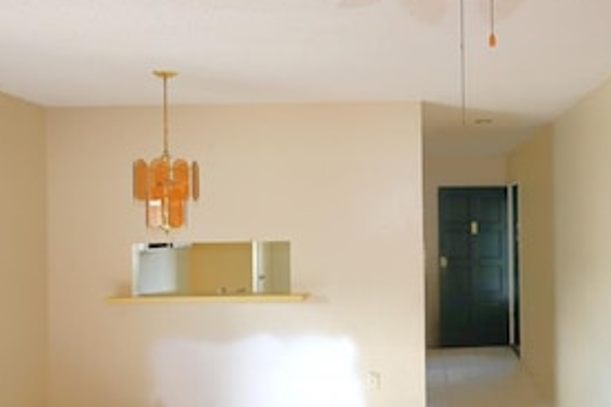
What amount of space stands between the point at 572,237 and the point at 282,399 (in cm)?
235

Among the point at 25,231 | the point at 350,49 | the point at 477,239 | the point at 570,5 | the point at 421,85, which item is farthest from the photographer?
the point at 477,239

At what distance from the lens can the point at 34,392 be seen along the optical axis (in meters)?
4.29

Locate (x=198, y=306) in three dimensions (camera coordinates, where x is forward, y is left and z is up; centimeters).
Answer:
(429, 71, -72)

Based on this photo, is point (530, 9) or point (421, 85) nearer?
point (530, 9)

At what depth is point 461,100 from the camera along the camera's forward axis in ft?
12.9

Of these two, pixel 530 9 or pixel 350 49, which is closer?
pixel 530 9

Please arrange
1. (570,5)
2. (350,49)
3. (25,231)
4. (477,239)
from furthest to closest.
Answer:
(477,239)
(25,231)
(350,49)
(570,5)

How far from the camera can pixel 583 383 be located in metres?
3.85

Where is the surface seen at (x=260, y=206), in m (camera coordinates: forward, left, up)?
(4.24, 0.28, -0.03)

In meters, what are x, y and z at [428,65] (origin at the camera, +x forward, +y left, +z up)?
(3.12, -0.66, 0.72)

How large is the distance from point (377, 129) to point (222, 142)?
1068 millimetres

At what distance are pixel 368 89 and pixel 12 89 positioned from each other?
2.15 metres

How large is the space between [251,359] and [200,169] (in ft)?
4.45

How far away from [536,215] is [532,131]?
77cm

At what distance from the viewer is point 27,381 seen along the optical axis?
4226 mm

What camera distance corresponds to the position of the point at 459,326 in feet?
23.0

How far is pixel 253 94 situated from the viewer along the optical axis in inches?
155

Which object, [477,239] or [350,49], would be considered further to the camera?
[477,239]

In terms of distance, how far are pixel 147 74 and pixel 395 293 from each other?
6.76 feet

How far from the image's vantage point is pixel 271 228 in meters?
4.23

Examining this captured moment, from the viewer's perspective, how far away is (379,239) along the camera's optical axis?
410 centimetres

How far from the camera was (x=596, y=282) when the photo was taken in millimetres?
3528
